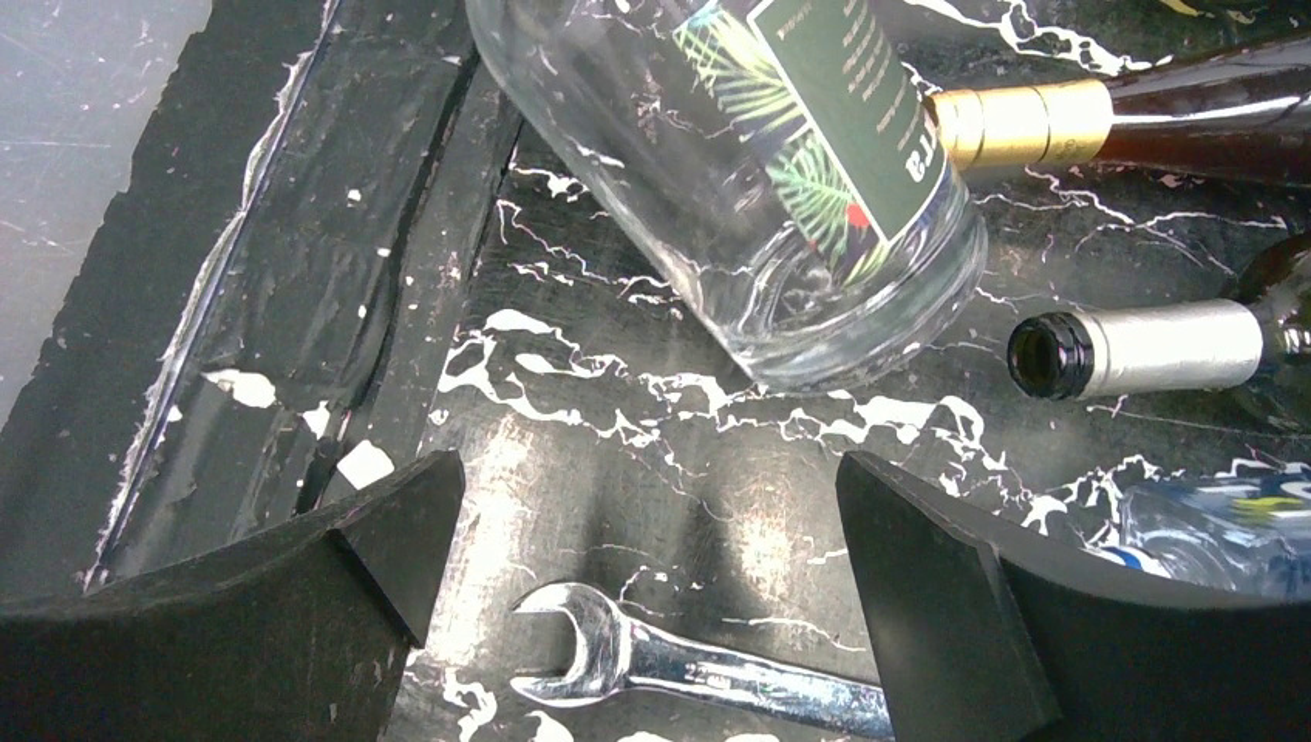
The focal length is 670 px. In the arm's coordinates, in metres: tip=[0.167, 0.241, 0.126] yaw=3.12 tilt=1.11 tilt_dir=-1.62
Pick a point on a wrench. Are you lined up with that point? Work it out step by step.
Wrench: at (629, 657)
Where the gripper would land, going straight down: (636, 496)
Error right in the picture ≈ -0.003 m
Error up in the picture ≈ -0.058 m
Picture right, in the arm's axes = (cos(yaw), sin(yaw)) = (cos(3.12), sin(3.12)) = (-1.000, 0.022)
Picture up, in the arm's axes = (-sin(yaw), cos(yaw)) = (-0.022, -1.000)
Move = error right × picture right + error up × picture up = -0.003 × (-1.000, 0.022) + (-0.058) × (-0.022, -1.000) = (0.004, 0.058) m
Goal = tip + move = (0.167, 0.241) + (0.004, 0.058) = (0.171, 0.299) m
Length of the move = √(0.004² + 0.058²) = 0.058 m
Lined up (within 0.02 m)? 0.058 ≥ 0.02, so no
